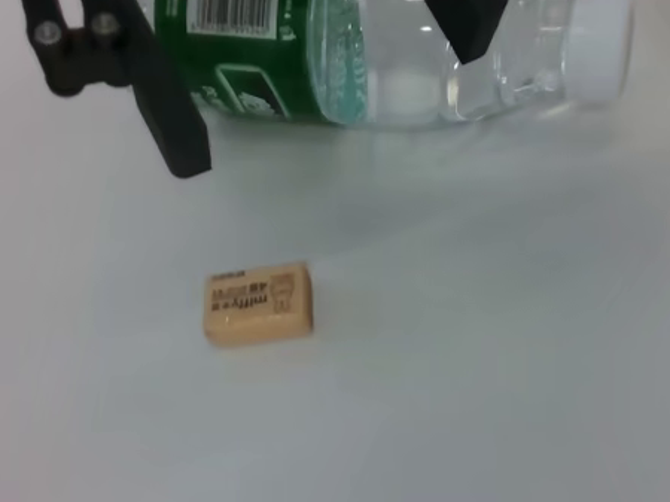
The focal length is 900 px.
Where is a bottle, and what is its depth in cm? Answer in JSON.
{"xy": [372, 33], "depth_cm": 28.7}
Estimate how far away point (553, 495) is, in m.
0.242
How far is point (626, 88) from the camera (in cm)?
31.5
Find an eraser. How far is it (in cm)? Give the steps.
Pixel: (259, 304)
Edges: (203, 313), (311, 298)
Apparent span = sqrt((311 - 203)^2 + (313 - 298)^2) = 109 px
Physical span ≈ 3.4 cm
Distance = focal length * physical span / apparent span = 900 * 3.4 / 109 = 28.1 cm
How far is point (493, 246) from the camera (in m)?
0.288
